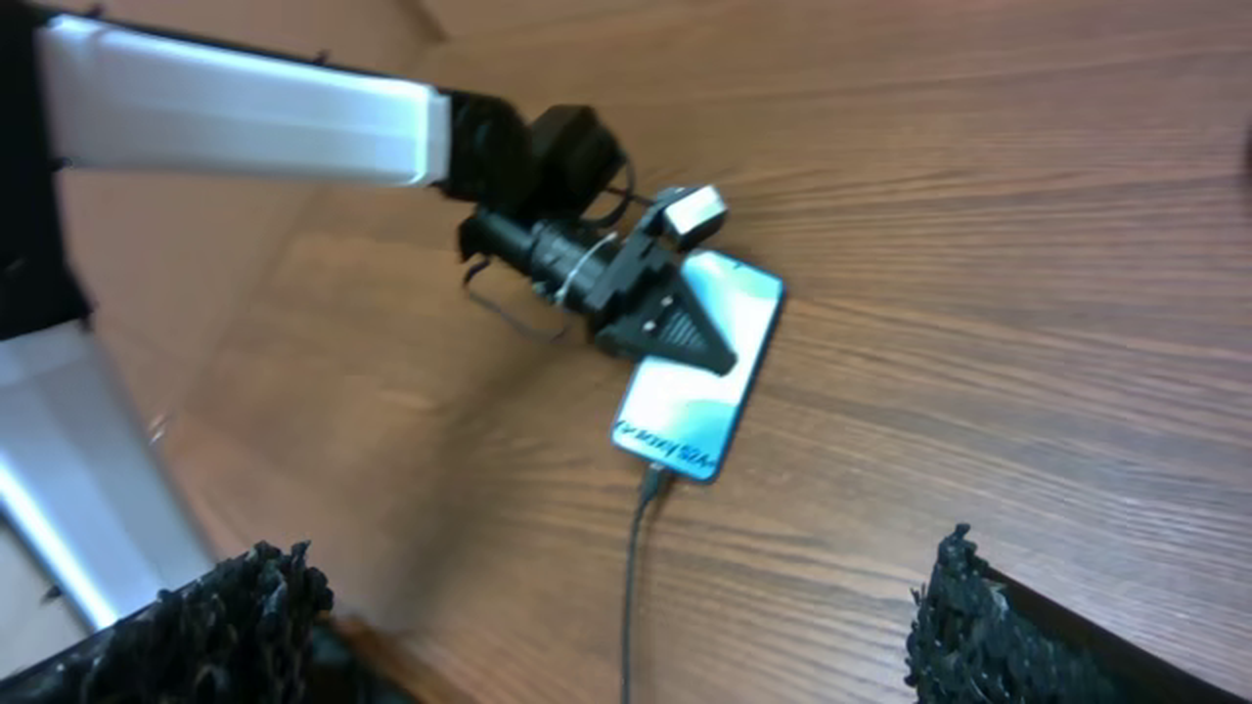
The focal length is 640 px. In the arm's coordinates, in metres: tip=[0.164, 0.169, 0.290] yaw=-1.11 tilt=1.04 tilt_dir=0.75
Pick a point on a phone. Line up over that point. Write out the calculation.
Phone: pixel (679, 411)
Going straight down, the gripper lands at: (880, 686)
Error right in the picture ≈ -0.097 m
Error up in the picture ≈ 0.171 m
Picture right, in the arm's axes = (cos(yaw), sin(yaw)) = (cos(-1.11), sin(-1.11)) = (0.445, -0.896)
Picture up, in the arm's axes = (-sin(yaw), cos(yaw)) = (0.896, 0.445)
Move = error right * picture right + error up * picture up = -0.097 * (0.445, -0.896) + 0.171 * (0.896, 0.445) = (0.110, 0.163) m
Goal = tip + move = (0.164, 0.169) + (0.110, 0.163) = (0.274, 0.332) m
Distance to move = sqrt(0.110^2 + 0.163^2) = 0.197 m
Lined up to begin with (within 0.02 m)? 0.197 >= 0.02, so no
